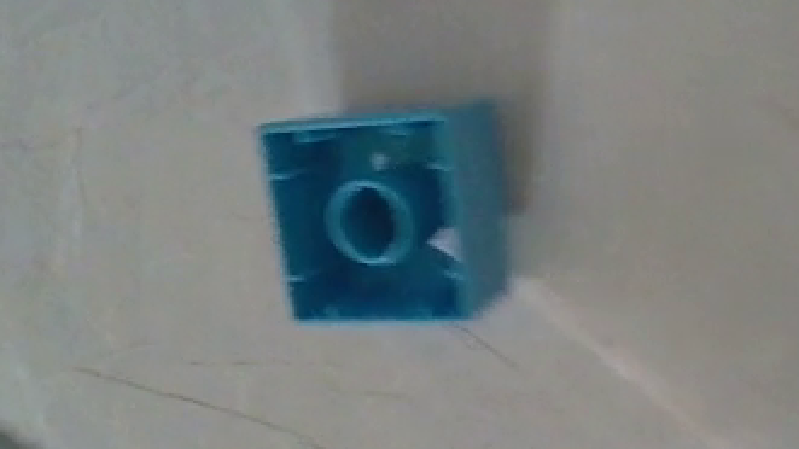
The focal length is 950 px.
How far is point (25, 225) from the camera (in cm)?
19.3
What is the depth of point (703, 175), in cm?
14.8
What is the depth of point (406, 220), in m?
0.142
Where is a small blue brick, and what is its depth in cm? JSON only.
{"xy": [377, 216], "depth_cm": 14.9}
